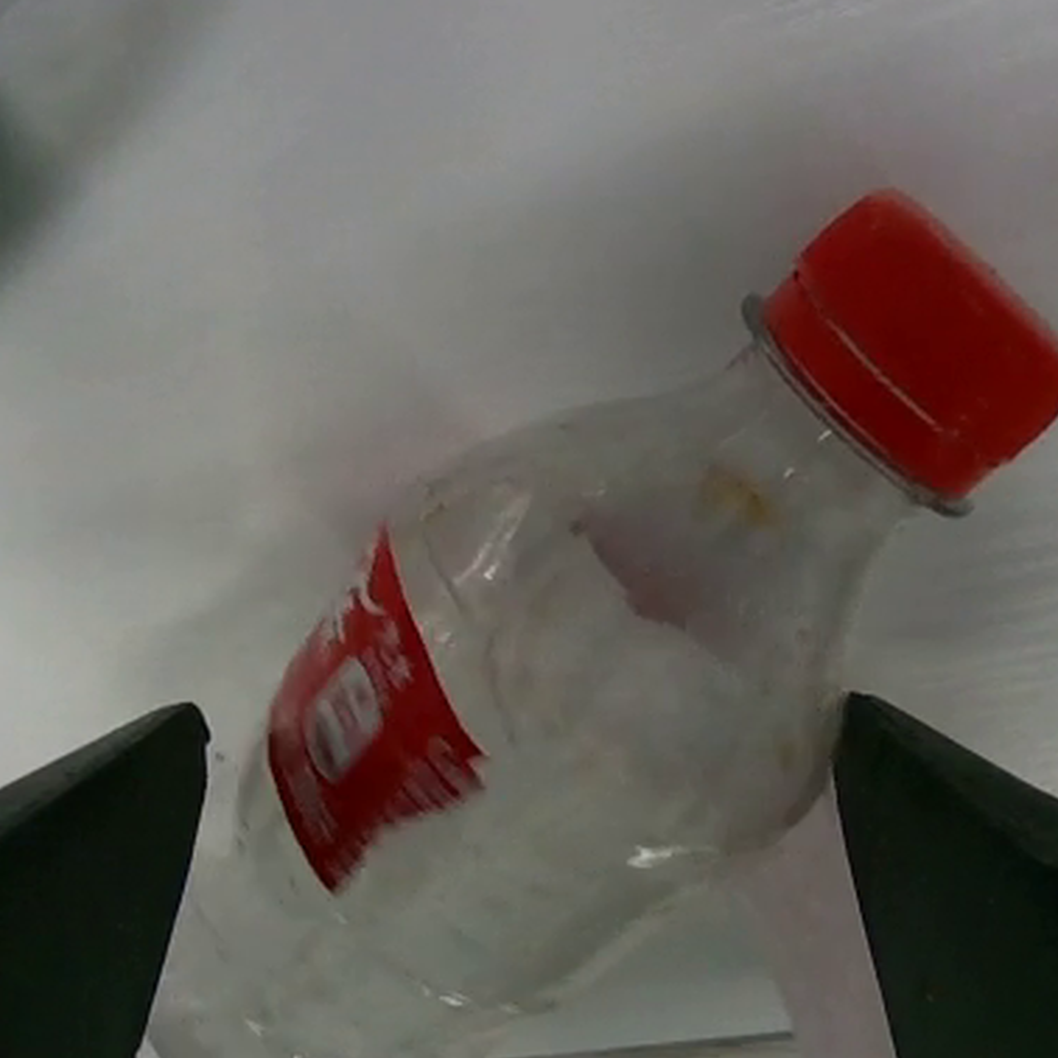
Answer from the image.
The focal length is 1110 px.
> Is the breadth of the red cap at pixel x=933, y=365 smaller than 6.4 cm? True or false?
True
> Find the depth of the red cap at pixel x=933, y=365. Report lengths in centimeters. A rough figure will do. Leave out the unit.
11
